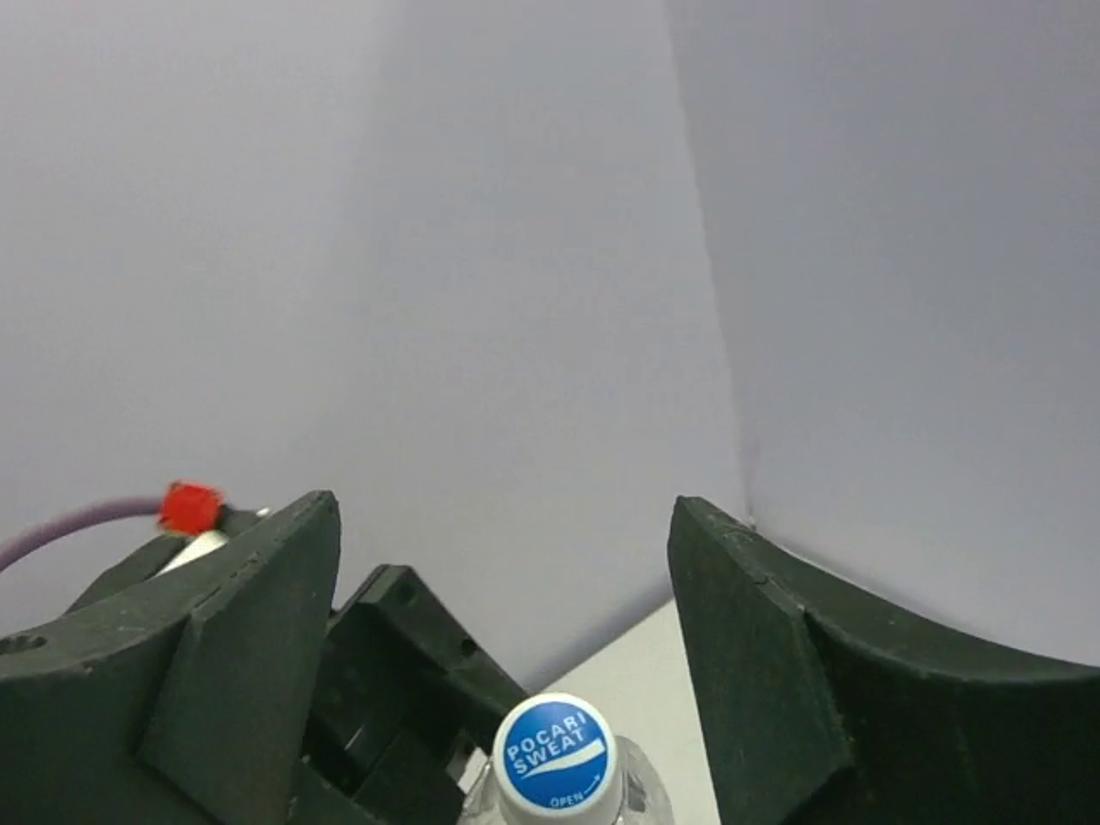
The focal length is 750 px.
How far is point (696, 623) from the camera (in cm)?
12.4
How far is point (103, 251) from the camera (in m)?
0.602
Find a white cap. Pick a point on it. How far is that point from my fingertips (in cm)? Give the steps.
Where the fingertips would meet: pixel (501, 503), depth ≈ 14.9 cm
White cap: pixel (556, 748), depth ≈ 17.5 cm
Ahead = object depth − fingertip depth = 17.5 − 14.9 = 2.6 cm
Right of the fingertips ≈ 1.2 cm
Down from the fingertips ≈ 6.1 cm
Distance = √(ahead² + right² + down²) = √(2.6² + 1.2² + 6.1²) = 6.7 cm
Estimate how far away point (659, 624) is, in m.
1.003
